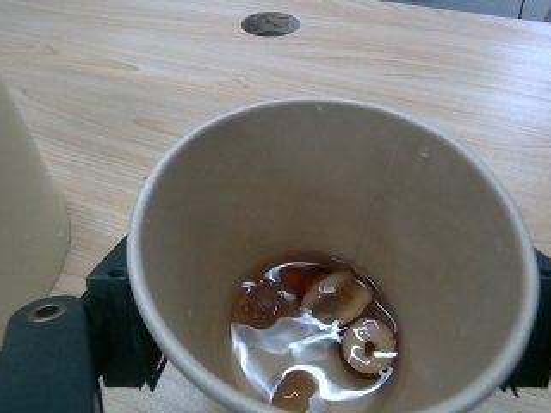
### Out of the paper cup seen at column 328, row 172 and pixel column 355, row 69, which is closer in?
Should be the paper cup seen at column 328, row 172.

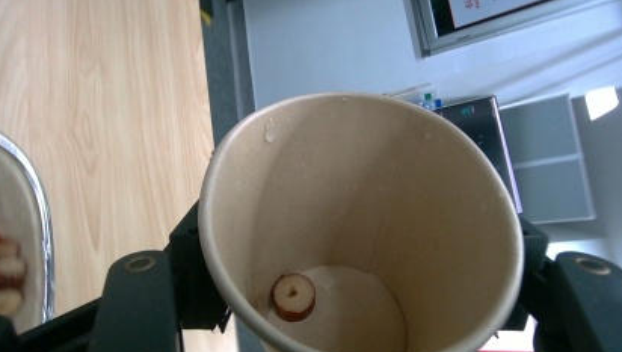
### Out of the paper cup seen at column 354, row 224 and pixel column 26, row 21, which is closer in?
Should be the paper cup seen at column 354, row 224.

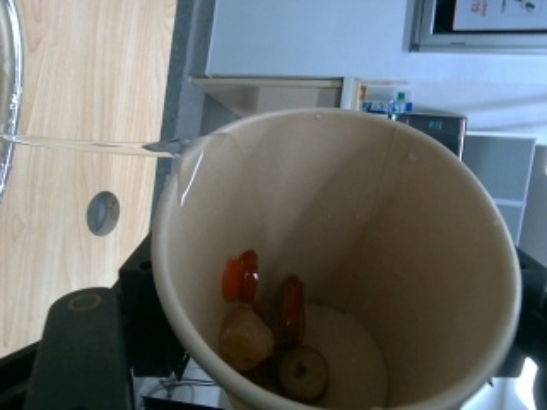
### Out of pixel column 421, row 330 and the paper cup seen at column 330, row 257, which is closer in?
Should be pixel column 421, row 330.

